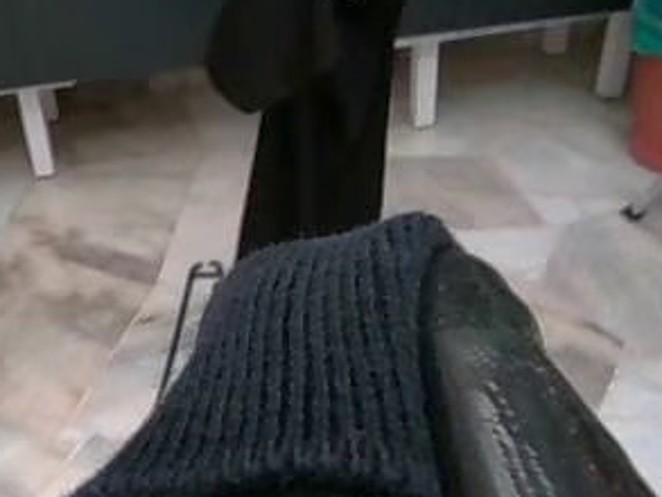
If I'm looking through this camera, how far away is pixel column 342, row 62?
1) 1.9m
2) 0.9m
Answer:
2
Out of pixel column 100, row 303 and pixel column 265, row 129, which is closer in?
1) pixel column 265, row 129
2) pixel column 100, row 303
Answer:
1
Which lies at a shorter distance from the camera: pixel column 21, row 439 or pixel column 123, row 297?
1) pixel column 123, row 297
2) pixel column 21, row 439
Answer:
2
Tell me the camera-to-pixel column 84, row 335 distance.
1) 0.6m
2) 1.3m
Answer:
2
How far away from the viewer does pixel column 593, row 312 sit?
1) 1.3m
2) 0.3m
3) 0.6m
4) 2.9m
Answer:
1
